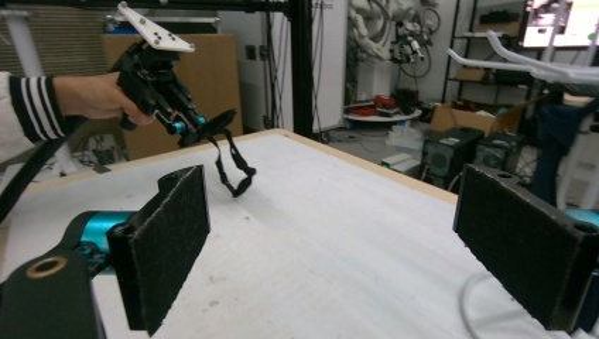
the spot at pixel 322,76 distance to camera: 259.5 cm
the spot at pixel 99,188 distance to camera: 51.5 cm
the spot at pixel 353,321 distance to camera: 26.6 cm
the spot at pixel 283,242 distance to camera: 36.9 cm
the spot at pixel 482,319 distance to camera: 26.2 cm
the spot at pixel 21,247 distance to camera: 37.1 cm
